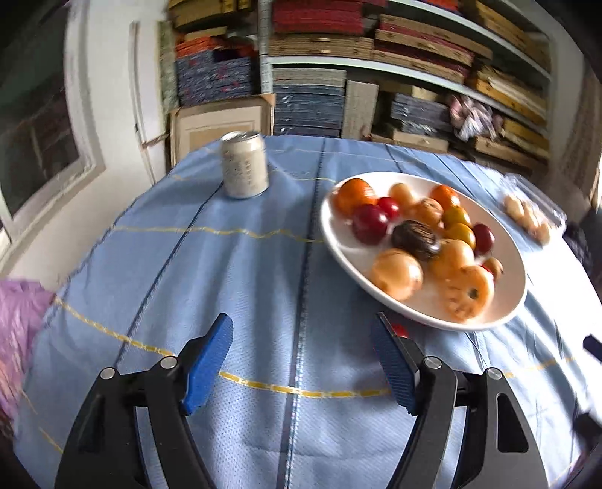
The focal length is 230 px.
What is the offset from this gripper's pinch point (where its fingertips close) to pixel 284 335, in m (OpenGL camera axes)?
(-0.014, -0.028, -0.044)

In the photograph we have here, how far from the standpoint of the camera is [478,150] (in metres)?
0.971

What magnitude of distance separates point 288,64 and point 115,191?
116.1 cm

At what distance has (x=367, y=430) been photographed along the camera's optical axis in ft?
0.389

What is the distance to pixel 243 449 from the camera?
0.354 ft

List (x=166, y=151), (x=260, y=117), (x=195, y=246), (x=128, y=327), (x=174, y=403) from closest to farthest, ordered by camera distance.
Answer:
(x=174, y=403)
(x=128, y=327)
(x=195, y=246)
(x=260, y=117)
(x=166, y=151)

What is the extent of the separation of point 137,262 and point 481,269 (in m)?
0.364

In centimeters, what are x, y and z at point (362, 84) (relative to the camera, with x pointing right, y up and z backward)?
(33.4, 93.4, -97.8)

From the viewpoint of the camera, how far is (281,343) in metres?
0.169

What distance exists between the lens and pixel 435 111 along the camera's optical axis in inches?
37.97

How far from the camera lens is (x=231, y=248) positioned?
0.247 meters

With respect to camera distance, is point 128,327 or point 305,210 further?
point 305,210

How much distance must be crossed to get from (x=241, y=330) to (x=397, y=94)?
1353 mm

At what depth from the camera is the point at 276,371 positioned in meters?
0.152

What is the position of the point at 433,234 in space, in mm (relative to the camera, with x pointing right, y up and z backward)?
(117, 19, -182)

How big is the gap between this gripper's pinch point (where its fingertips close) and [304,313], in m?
0.061

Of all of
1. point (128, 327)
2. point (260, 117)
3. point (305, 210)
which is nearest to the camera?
point (128, 327)

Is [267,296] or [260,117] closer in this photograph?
[267,296]

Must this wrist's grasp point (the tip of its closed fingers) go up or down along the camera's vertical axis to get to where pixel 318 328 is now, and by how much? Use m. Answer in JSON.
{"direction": "down", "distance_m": 0.024}

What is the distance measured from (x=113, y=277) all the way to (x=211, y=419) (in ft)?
0.687

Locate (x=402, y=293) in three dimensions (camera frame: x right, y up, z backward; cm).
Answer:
(7.9, -3.0, -16.8)

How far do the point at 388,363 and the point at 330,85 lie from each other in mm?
1343

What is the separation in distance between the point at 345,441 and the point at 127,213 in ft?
1.411

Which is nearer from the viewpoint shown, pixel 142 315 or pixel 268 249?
pixel 142 315

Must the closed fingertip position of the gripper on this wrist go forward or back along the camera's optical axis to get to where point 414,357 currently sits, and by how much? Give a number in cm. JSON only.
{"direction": "back", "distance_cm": 5.5}

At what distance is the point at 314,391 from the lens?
0.465ft

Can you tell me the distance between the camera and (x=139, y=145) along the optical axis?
0.980m
